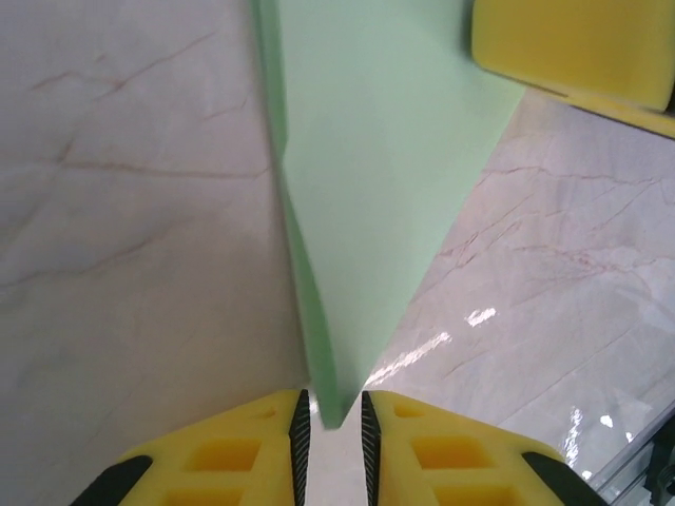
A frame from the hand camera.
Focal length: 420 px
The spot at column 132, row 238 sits 0.07 metres from the camera.
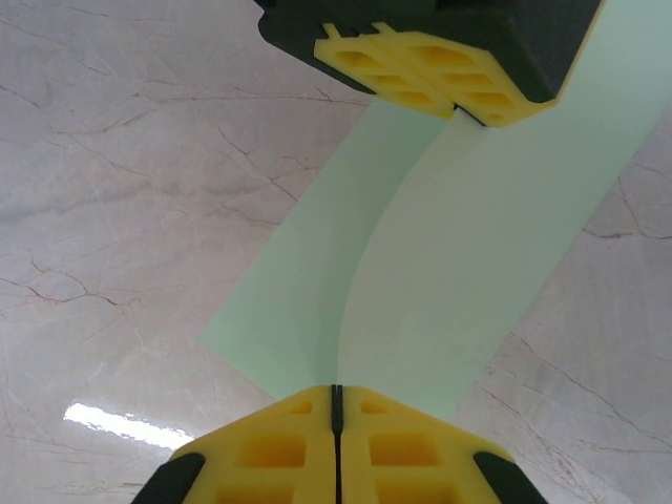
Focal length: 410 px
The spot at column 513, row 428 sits 0.16 metres from the camera.
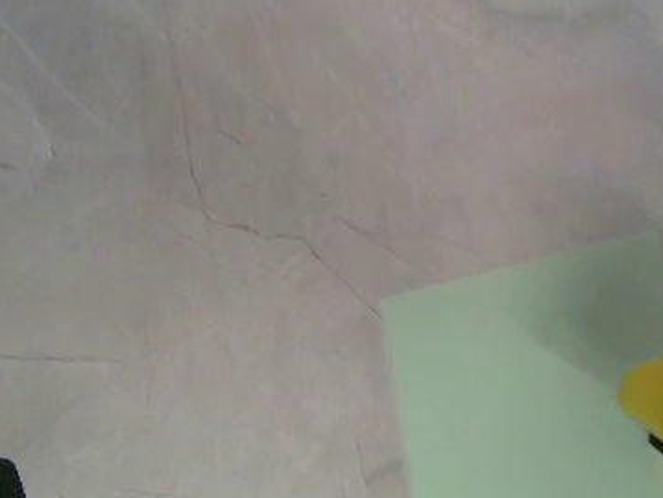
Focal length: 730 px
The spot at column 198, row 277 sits 0.22 metres from the camera.
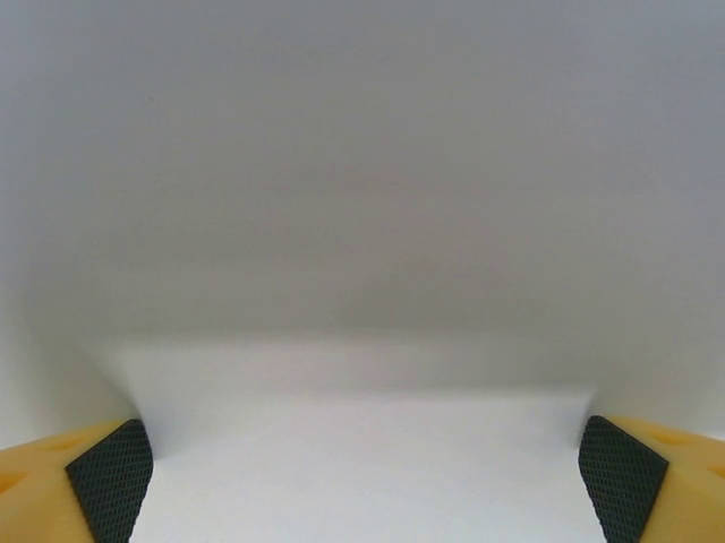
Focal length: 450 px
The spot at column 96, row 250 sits 0.08 metres from the camera.
